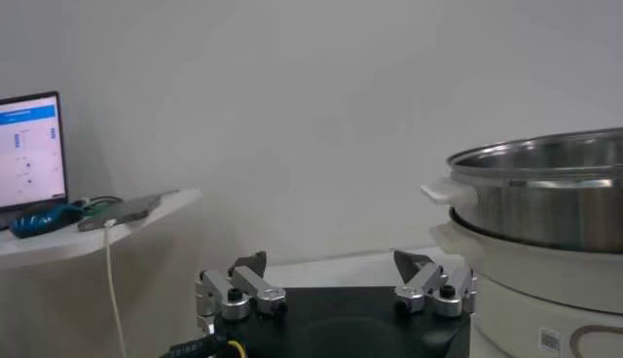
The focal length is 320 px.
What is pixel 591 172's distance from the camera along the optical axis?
10.21 inches

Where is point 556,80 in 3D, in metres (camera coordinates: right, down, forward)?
(0.474, -0.200, 0.621)

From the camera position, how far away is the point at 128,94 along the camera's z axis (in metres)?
0.734

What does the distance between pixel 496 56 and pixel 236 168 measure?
0.590m

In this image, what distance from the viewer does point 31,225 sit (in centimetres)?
42.6

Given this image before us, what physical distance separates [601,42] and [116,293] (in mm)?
1198

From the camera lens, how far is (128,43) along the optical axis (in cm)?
71.5

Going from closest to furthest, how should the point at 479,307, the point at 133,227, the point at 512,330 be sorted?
the point at 512,330
the point at 479,307
the point at 133,227

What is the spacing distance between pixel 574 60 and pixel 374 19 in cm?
39.3

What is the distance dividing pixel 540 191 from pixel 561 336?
139 mm

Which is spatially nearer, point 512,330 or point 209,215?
point 512,330

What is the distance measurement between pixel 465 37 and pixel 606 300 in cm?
52.9

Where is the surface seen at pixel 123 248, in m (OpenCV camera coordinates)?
(-0.475, 0.165, 0.788)

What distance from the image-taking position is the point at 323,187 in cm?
71.4

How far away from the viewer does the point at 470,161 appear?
47.2cm

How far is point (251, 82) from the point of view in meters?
0.697

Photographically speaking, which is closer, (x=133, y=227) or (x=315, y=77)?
(x=133, y=227)

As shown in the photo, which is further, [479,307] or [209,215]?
[209,215]

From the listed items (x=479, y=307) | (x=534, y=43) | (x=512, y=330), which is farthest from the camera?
(x=534, y=43)

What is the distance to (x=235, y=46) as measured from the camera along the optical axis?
0.689 m

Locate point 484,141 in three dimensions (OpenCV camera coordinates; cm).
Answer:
(35.2, -8.4, 65.9)

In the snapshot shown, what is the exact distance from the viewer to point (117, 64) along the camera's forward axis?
0.726 m

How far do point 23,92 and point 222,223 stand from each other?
22.86 inches
